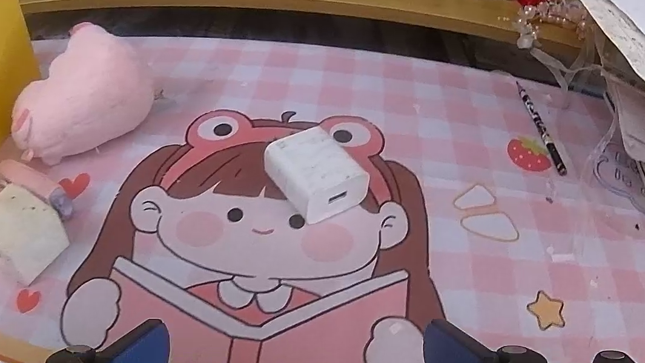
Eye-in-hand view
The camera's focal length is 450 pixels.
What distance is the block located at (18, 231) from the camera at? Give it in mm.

218

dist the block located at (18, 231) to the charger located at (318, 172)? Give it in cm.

17.5

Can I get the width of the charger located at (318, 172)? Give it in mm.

59

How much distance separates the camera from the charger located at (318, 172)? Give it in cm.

25.7

